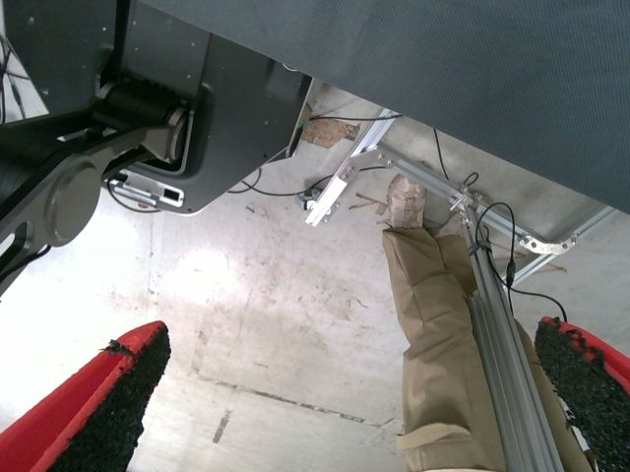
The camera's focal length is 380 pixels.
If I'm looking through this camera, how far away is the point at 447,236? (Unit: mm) 1316 millimeters
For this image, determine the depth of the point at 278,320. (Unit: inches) 71.9 inches
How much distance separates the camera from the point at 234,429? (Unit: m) 2.567 meters
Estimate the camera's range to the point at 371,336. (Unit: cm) 181.0 centimeters
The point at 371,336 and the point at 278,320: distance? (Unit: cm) 45.6 centimeters
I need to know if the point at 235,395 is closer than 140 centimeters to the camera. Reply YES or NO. NO
